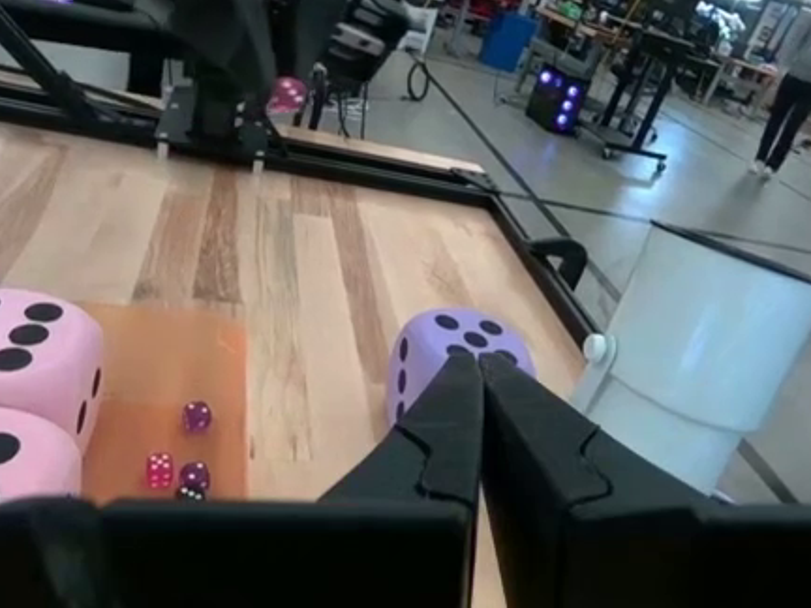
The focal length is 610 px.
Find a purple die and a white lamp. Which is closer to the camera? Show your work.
Purple die: pixel (453, 329), depth ≈ 41.0 cm
White lamp: pixel (695, 351), depth ≈ 34.0 cm
Compare the depths: 34.0 < 41.0
Answer: white lamp
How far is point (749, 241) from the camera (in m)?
3.872
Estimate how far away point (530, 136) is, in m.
4.637
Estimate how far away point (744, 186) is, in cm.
499.6
